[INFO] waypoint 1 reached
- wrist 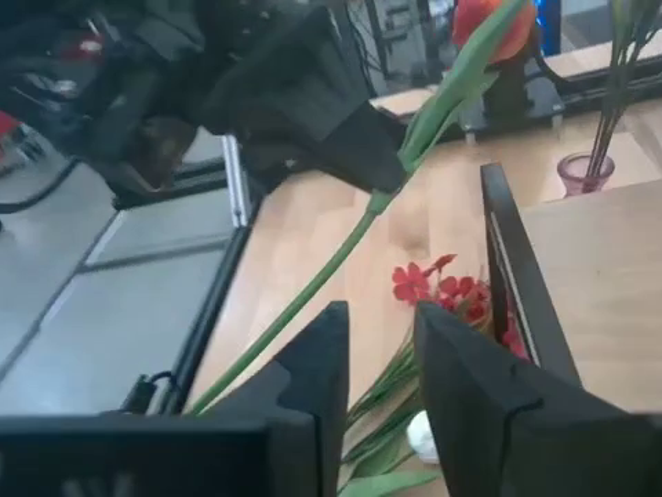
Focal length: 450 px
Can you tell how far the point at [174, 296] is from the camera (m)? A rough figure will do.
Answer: 1.87 meters.
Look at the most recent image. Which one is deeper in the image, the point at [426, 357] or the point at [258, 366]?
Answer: The point at [258, 366].
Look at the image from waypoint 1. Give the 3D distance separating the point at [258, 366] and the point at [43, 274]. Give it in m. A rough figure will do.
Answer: 2.41 meters.
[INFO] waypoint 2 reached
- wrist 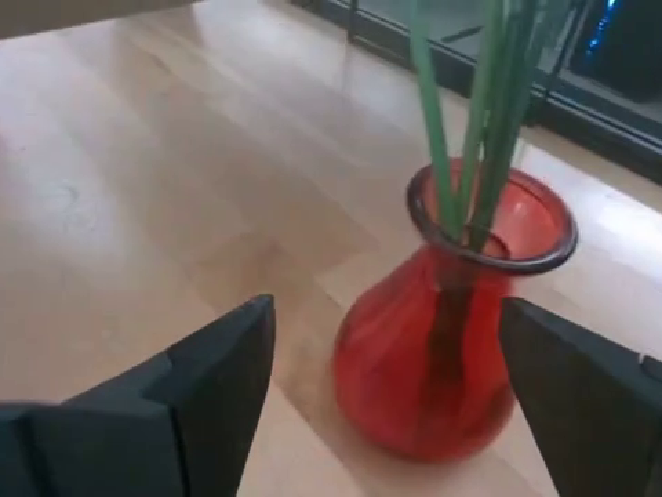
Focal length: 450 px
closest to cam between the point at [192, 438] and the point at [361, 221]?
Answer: The point at [192, 438].
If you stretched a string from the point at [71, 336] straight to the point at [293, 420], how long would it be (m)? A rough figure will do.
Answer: 0.10 meters.
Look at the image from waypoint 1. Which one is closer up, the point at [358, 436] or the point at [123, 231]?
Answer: The point at [358, 436].
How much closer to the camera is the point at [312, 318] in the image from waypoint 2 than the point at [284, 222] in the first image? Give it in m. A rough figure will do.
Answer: 0.37 meters.
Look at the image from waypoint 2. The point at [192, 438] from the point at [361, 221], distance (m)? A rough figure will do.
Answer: 0.20 meters.
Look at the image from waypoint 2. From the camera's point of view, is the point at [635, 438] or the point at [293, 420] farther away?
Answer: The point at [293, 420].
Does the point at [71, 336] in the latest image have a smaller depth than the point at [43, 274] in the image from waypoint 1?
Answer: Yes.
